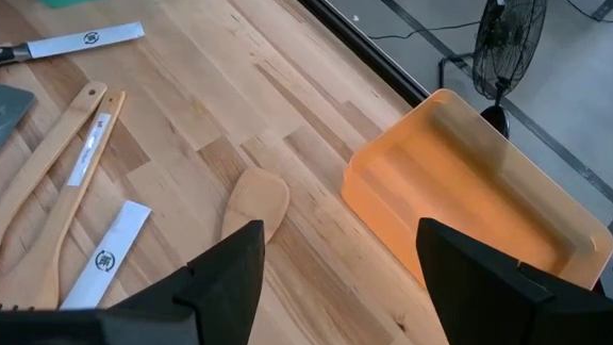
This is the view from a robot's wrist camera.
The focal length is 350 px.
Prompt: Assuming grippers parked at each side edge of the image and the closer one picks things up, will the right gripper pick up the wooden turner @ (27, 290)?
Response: no

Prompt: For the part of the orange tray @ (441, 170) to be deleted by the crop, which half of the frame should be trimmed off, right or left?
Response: right

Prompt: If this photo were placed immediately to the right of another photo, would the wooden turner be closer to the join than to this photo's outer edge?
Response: yes

